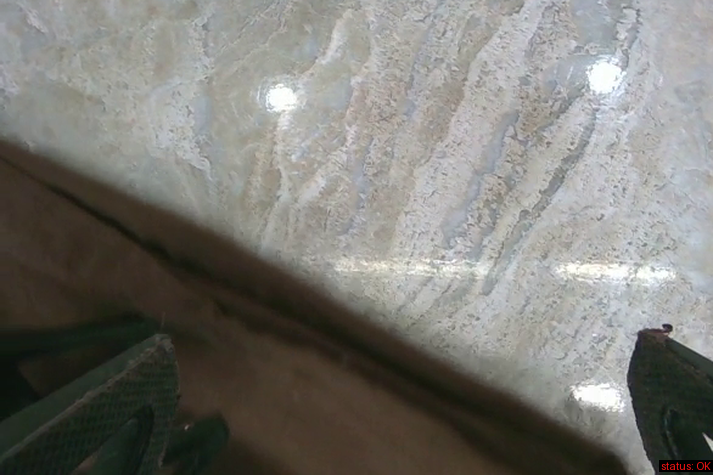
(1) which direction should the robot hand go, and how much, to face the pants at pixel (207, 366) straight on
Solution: Left by 9.9 centimetres / down by 12.0 centimetres
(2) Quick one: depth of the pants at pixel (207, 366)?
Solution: 24.7 centimetres
